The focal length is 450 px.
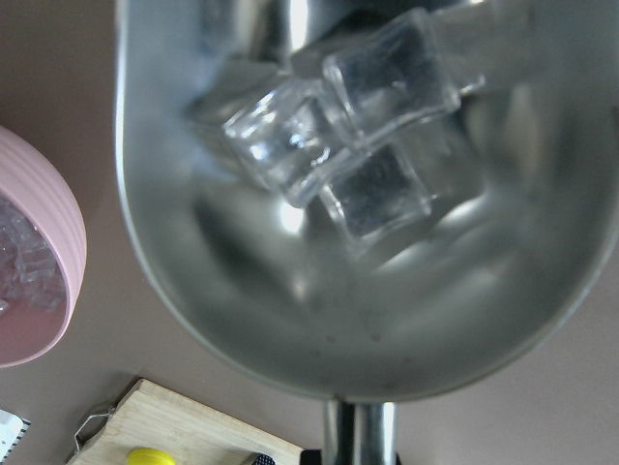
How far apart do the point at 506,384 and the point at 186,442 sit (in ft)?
1.20

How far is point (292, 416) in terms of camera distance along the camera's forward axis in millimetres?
514

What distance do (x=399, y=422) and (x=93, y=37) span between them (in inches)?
18.90

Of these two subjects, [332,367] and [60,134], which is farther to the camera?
[60,134]

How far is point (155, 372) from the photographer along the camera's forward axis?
0.48 meters

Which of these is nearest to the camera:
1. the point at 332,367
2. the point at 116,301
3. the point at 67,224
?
the point at 332,367

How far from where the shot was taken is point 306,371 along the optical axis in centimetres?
17.6

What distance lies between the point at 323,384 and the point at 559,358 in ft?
1.32

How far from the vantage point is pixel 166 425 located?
503mm

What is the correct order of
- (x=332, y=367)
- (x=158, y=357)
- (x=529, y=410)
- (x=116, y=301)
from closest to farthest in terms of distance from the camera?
(x=332, y=367) → (x=116, y=301) → (x=158, y=357) → (x=529, y=410)

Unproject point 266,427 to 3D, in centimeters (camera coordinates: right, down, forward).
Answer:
(-5.2, 23.2, 52.7)

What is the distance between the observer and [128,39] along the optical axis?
0.18m

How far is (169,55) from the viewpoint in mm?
215

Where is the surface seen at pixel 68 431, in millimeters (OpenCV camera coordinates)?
(-296, 245, 544)

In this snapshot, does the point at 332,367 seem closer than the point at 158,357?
Yes

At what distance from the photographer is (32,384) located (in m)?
0.50

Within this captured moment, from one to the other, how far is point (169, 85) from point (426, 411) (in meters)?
0.44

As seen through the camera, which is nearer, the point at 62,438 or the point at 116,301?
the point at 116,301

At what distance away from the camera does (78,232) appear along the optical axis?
31.2 cm

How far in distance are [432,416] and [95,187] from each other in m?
0.42

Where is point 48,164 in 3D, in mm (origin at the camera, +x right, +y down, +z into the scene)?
(-182, -46, 310)

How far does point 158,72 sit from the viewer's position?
21.6 cm

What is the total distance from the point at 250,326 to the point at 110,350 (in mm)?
303
